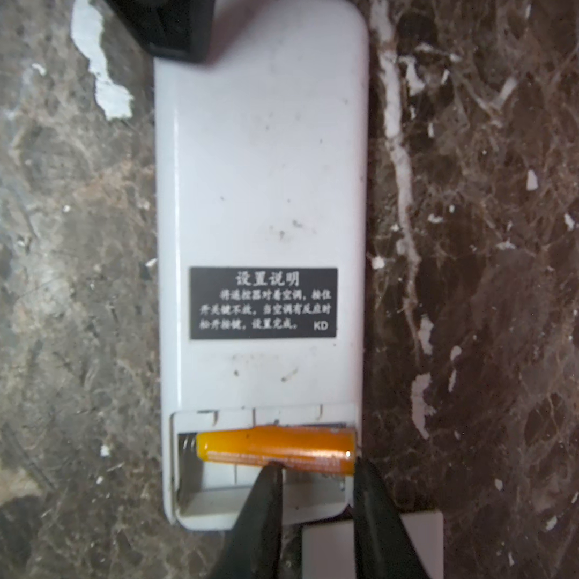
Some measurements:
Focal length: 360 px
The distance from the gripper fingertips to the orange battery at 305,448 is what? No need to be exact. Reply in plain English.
The distance separating the orange battery at 305,448 from the fingertips is 1 cm.

